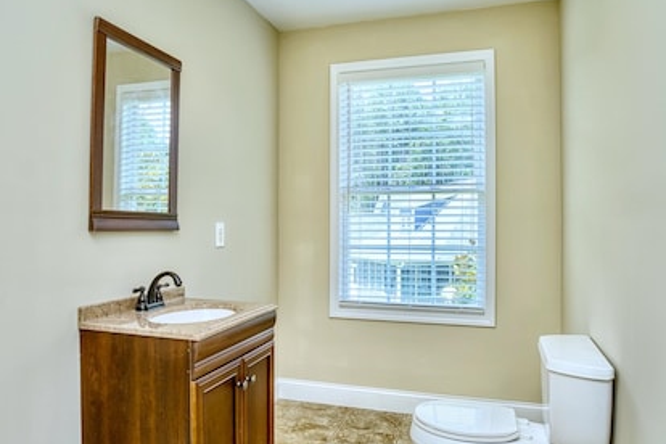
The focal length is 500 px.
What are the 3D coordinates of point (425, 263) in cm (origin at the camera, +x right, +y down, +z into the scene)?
(58, 26, 322)

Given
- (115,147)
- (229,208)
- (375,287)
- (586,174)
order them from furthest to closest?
1. (375,287)
2. (229,208)
3. (586,174)
4. (115,147)

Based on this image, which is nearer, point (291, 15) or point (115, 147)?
point (115, 147)

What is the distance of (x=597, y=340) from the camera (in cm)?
209

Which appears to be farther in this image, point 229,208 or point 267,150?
point 267,150

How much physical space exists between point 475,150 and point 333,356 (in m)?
1.62

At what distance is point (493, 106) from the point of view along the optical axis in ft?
10.2

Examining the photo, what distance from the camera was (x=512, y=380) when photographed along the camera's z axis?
10.1 feet

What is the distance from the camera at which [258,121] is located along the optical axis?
3.18 metres

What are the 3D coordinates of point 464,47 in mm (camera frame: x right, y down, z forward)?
(805, -1081, 3153)

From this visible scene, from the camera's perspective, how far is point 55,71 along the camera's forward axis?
1.65 metres

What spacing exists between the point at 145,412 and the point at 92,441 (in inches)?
11.1

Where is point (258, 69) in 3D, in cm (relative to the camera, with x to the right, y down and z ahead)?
(-48, -97, 317)

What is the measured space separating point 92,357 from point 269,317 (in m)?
0.69

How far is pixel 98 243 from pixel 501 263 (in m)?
2.29

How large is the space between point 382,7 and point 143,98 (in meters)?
1.72

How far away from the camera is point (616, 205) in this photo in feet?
6.09

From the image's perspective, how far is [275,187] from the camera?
3451 mm

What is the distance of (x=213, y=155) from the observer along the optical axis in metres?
2.66

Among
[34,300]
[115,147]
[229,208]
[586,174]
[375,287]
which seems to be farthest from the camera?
[375,287]

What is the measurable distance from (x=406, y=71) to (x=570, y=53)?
3.14ft

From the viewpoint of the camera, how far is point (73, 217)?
1712 millimetres
